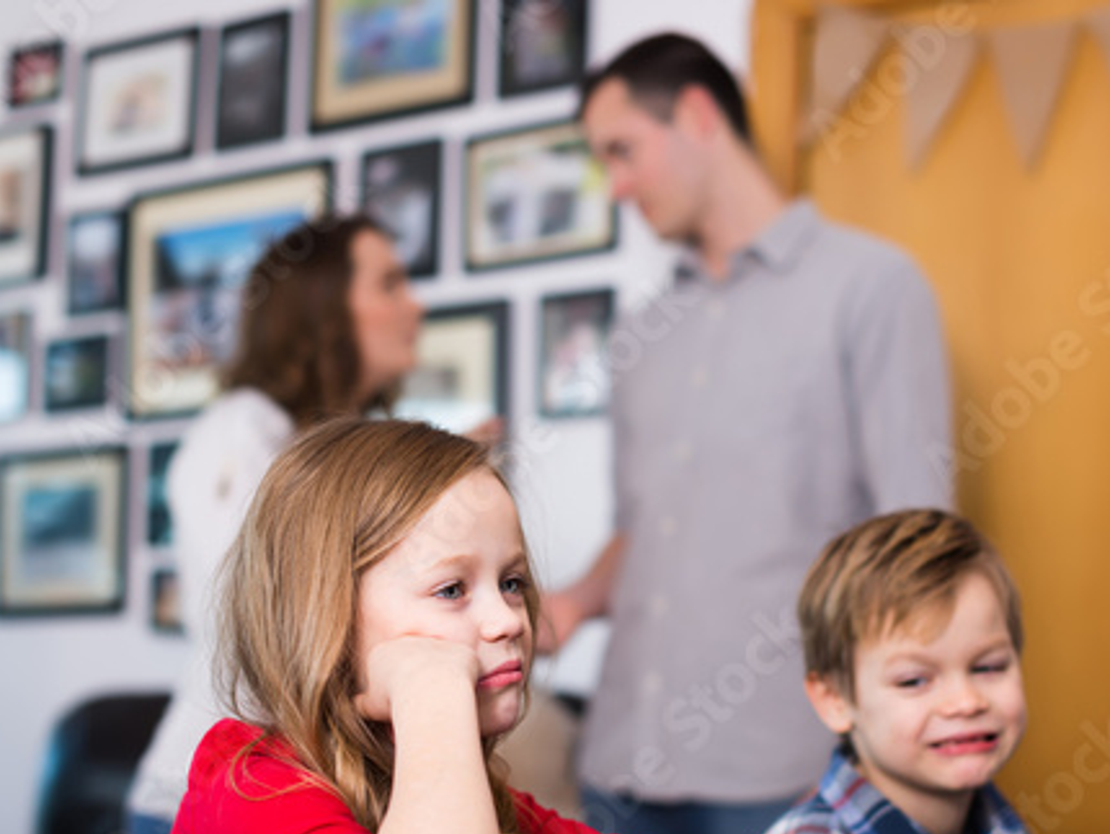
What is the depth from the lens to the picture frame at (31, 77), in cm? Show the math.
Edges: (36, 44), (36, 103)
Physical size across the view ≈ 14.3 cm
Apparent size = 103 - 44 = 59 px
Focal length ≈ 1550 px
Distance = focal length · physical size / apparent size = 1550 · 14.3 / 59 = 375.7 cm
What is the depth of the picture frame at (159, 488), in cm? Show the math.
Edges: (163, 442), (158, 547)
Physical size across the view ≈ 23.4 cm
Apparent size = √((163 - 158)² + (547 - 442)²) = 105 px
Distance = focal length · physical size / apparent size = 1550 · 23.4 / 105 = 345.4 cm
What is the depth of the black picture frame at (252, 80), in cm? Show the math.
Edges: (254, 20), (250, 143)
Physical size across the view ≈ 27.1 cm
Apparent size = √((254 - 250)² + (143 - 20)²) = 123 px
Distance = focal length · physical size / apparent size = 1550 · 27.1 / 123 = 341.5 cm
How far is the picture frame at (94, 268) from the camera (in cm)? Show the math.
Edges: (94, 212), (94, 310)
Physical size across the view ≈ 23.0 cm
Apparent size = 310 - 212 = 98 px
Distance = focal length · physical size / apparent size = 1550 · 23.0 / 98 = 363.8 cm
